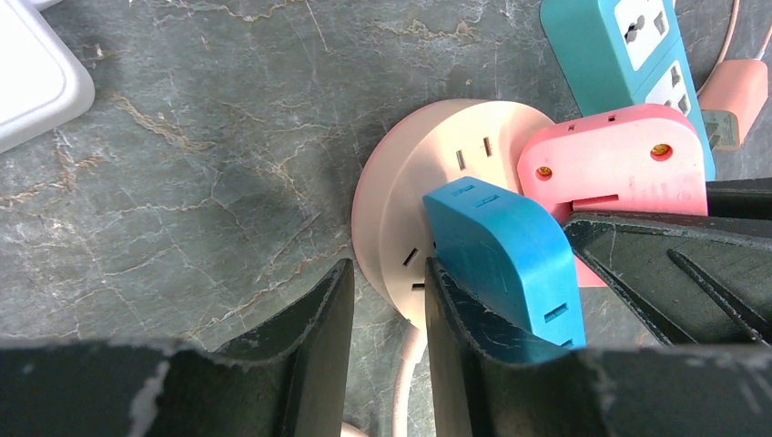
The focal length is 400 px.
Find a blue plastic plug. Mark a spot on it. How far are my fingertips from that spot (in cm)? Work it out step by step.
Where the fingertips would meet: at (387, 269), depth ≈ 14.9 cm
Blue plastic plug: at (505, 254), depth ≈ 9.5 cm
Forward = object depth - fingertip depth = 9.5 - 14.9 = -5.4 cm
Right of the fingertips ≈ 2.9 cm
Down from the fingertips ≈ -1.0 cm
Total distance = √(forward² + right² + down²) = √((-5.4)² + 2.9² + (-1.0)²) = 6.2 cm
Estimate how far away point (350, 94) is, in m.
0.154
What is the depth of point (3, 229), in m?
0.112
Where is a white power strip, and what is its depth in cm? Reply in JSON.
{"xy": [46, 86], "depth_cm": 8.9}
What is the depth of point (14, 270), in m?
0.115
